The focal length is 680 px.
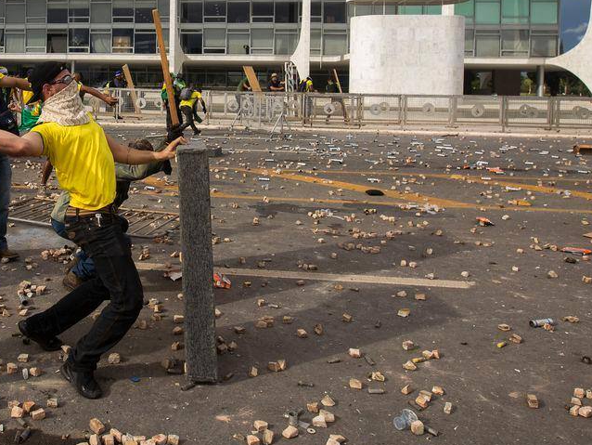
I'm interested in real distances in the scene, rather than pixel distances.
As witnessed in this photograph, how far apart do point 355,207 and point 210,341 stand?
574cm

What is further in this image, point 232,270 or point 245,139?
point 245,139

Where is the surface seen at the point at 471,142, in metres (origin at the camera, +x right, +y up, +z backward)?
(5.22, 2.40, -20.73)

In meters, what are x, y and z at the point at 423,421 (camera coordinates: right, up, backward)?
(0.67, -1.05, -3.76)

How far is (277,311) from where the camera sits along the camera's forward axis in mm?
5325

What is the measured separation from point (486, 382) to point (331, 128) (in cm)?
2139

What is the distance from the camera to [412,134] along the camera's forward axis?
23.7m

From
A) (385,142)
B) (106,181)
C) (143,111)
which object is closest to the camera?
(106,181)

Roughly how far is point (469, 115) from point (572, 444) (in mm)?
22575

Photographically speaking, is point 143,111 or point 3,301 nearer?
point 3,301

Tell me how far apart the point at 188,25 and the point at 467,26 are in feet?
63.7

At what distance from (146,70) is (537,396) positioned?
50.2 m

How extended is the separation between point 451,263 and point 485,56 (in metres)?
43.1

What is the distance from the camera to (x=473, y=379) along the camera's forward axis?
4.29m

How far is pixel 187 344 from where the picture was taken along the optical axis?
400cm

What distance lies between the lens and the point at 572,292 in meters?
6.07

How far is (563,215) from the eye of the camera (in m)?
9.33

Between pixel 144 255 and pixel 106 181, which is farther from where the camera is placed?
pixel 144 255

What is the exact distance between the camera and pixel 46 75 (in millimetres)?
3956

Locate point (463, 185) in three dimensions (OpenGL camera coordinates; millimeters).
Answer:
(2793, 634, -11676)

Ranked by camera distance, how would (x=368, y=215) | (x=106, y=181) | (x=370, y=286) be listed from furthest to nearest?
1. (x=368, y=215)
2. (x=370, y=286)
3. (x=106, y=181)

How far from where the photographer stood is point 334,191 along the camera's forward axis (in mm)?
10759

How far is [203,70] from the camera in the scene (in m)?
51.4
